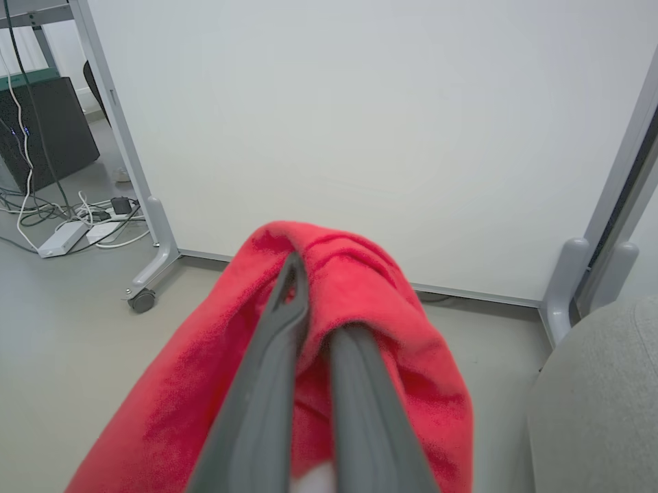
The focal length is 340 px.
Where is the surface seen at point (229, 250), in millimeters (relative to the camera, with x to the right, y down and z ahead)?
(-271, 12, 896)

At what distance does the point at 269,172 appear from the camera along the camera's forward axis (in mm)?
725

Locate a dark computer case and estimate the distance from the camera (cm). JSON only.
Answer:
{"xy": [37, 130], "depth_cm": 148.1}

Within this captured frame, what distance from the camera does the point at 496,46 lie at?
0.497 m

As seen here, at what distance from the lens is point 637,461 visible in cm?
25.9

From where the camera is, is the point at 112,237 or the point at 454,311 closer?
the point at 454,311

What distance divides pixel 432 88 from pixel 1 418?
1030mm

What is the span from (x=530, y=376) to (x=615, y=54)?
56.9 centimetres

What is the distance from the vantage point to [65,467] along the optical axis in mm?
539

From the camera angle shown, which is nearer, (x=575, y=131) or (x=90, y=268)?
(x=575, y=131)

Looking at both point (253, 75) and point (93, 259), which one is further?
point (93, 259)

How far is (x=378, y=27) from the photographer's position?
524mm

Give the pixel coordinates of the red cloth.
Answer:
(373,294)

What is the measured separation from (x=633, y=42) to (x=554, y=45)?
100mm

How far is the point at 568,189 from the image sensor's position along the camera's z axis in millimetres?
584

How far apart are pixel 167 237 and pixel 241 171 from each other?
1.124 ft

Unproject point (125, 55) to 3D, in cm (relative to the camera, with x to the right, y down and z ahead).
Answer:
(-42.4, -39.7, 66.1)

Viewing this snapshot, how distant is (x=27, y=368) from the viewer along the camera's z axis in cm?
71.4

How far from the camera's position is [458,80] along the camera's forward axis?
53.6 cm
